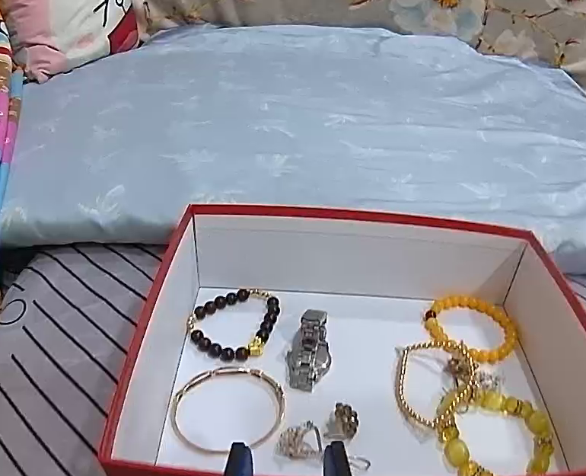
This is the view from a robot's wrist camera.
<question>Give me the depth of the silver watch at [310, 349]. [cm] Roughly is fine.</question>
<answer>26</answer>
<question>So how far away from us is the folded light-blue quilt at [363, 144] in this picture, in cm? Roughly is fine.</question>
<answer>47</answer>
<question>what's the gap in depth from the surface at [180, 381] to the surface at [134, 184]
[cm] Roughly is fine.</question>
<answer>12</answer>
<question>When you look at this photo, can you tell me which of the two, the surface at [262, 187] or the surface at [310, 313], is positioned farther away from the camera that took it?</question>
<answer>surface at [262, 187]</answer>
